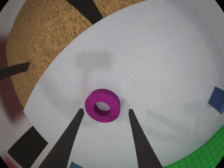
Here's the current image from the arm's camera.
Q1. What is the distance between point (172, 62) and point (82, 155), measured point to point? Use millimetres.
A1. 499 millimetres.

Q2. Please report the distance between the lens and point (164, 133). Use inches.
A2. 7 inches.

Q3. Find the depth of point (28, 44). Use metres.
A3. 1.10 metres.

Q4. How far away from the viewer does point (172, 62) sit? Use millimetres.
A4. 120 millimetres.

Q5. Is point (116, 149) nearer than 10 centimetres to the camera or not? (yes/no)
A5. No.

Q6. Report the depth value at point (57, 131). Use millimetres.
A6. 235 millimetres.

